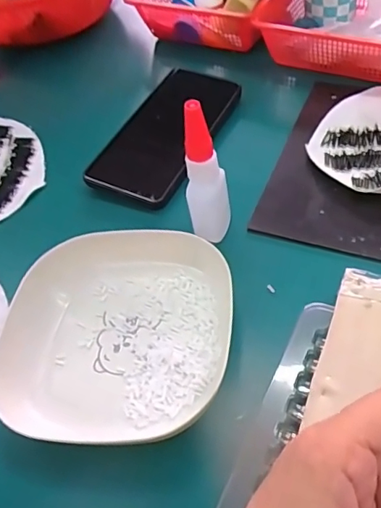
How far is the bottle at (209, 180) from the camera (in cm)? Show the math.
Endpoints: (195, 99), (213, 243)
Real span ≈ 10.0 cm
Span in pixels = √((213 - 195)² + (243 - 99)²) = 145 px
Focal length ≈ 510 px
Distance = focal length × real span / span in pixels = 510 × 10.0 / 145 = 35.2 cm
